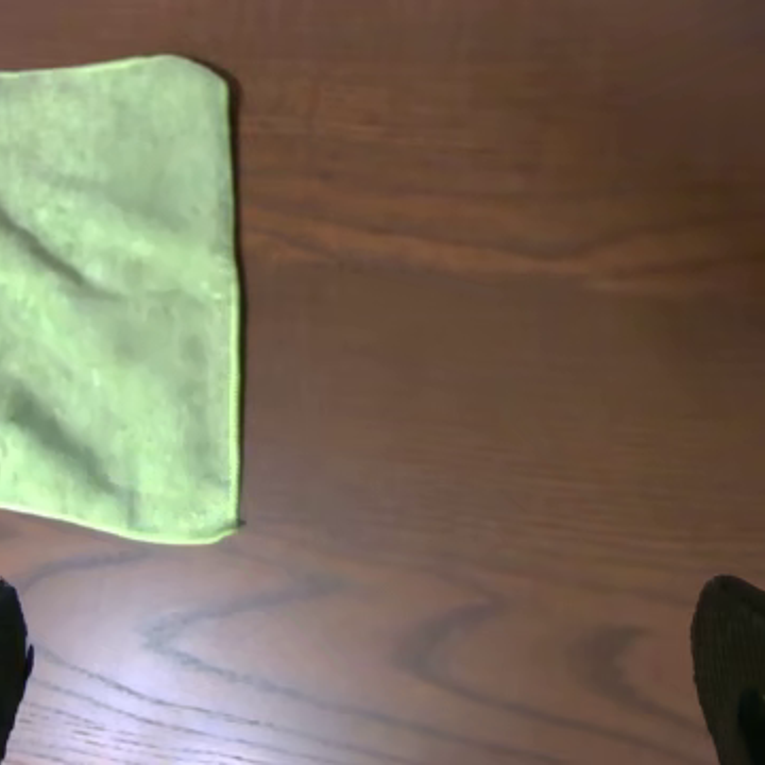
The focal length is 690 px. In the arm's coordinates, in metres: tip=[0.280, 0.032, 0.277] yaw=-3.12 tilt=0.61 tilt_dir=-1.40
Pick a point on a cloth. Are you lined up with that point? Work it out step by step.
Cloth: pixel (7, 347)
Going straight down, the gripper lands at: (407, 536)
Error right in the picture ≈ -0.241 m
Error up in the picture ≈ 0.110 m
Picture right, in the arm's axes = (cos(yaw), sin(yaw)) = (cos(-3.12), sin(-3.12)) = (-1.000, -0.022)
Picture up, in the arm's axes = (-sin(yaw), cos(yaw)) = (0.022, -1.000)
Move = error right * picture right + error up * picture up = -0.241 * (-1.000, -0.022) + 0.110 * (0.022, -1.000) = (0.243, -0.105) m
Goal = tip + move = (0.280, 0.032) + (0.243, -0.105) = (0.523, -0.073) m
Length of the move = sqrt(0.243^2 + (-0.105)^2) = 0.265 m
Lined up (within 0.02 m)? 0.265 >= 0.02, so no
